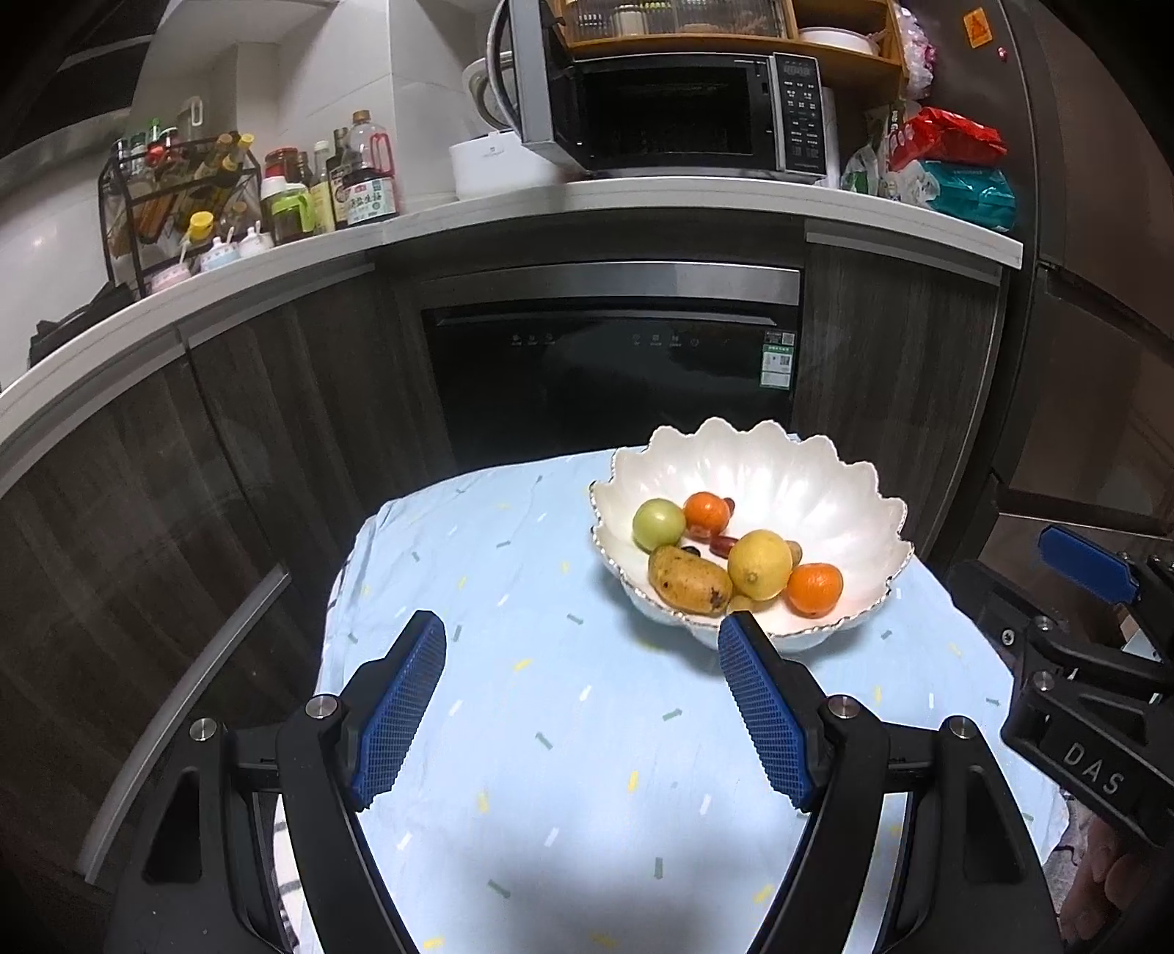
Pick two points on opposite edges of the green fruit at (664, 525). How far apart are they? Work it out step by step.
Physical size: about 4.5 cm
Opposite edges: (632, 525), (684, 525)
Apparent size = 684 - 632 = 52 px
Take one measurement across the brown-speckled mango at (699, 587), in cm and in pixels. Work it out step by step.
Physical size: about 6.8 cm
Opposite edges: (648, 565), (728, 600)
Apparent size = sqrt((728 - 648)^2 + (600 - 565)^2) = 87 px
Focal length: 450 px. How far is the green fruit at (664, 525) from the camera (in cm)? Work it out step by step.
Depth = focal length * physical size / apparent size = 450 * 4.5 / 52 = 38.9 cm
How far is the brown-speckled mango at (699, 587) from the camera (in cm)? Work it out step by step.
Depth = focal length * physical size / apparent size = 450 * 6.8 / 87 = 35.2 cm
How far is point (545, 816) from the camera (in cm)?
22.8
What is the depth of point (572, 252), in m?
0.553
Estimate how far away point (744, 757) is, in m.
0.248
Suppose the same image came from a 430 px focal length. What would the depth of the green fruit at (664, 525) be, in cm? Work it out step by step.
Depth = focal length * physical size / apparent size = 430 * 4.5 / 52 = 37.2 cm
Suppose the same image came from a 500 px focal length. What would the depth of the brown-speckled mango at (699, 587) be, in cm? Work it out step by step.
Depth = focal length * physical size / apparent size = 500 * 6.8 / 87 = 39.1 cm
